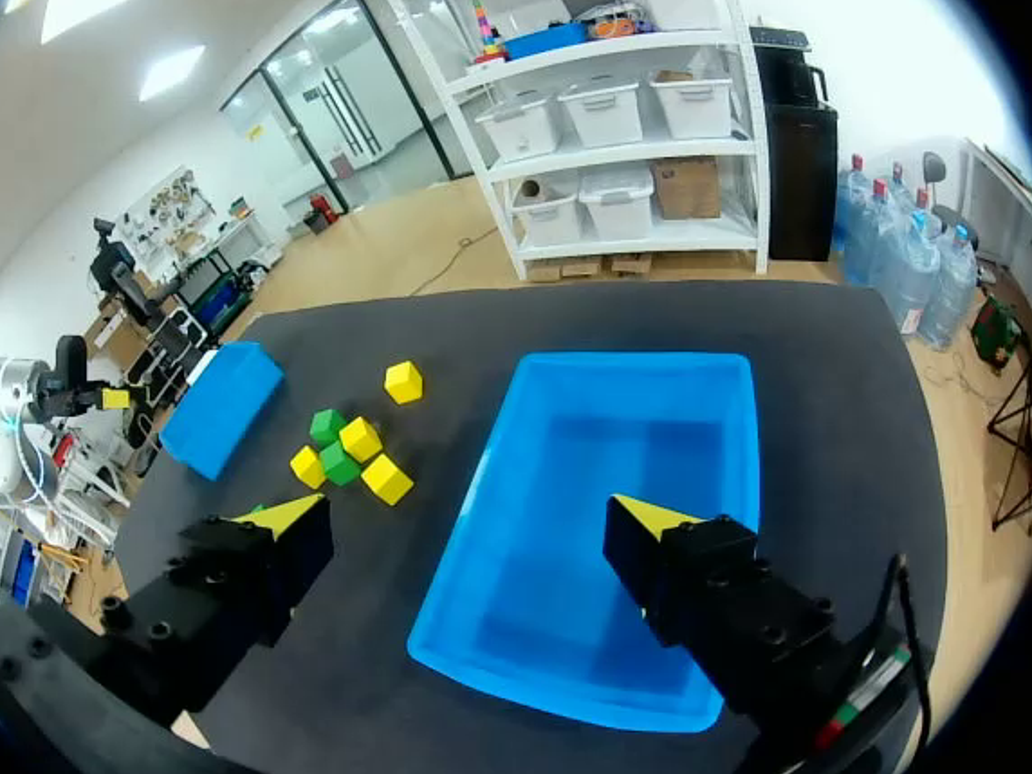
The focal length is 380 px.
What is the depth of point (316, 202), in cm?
396.7
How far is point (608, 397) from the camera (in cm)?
28.2
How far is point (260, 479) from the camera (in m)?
0.43
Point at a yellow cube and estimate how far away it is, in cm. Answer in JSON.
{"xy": [383, 475], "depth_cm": 32.1}
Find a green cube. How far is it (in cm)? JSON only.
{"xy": [338, 462], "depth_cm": 35.5}
